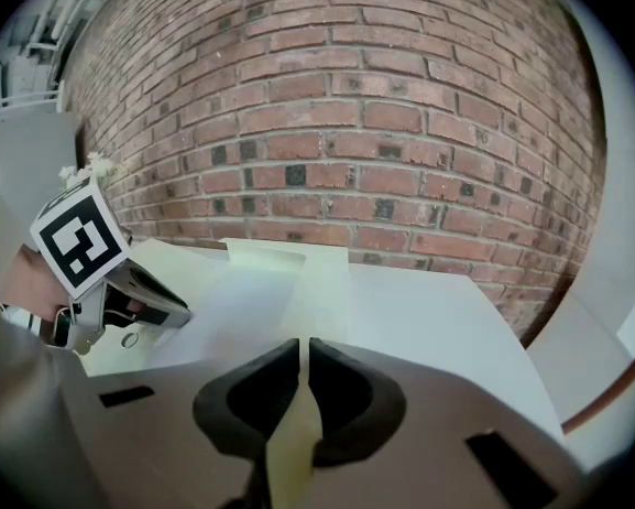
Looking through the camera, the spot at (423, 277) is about 0.31 m away.
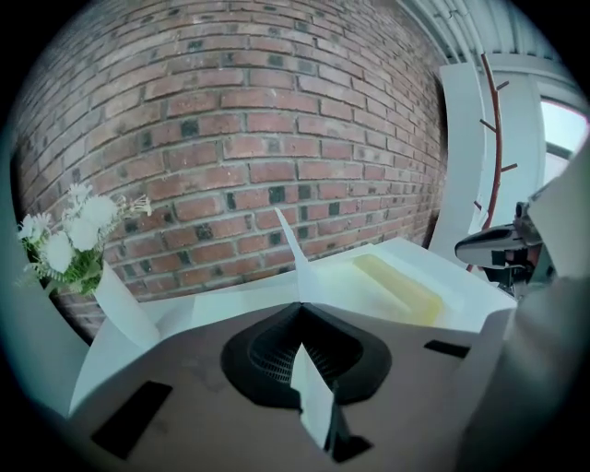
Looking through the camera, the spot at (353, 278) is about 0.36 m away.
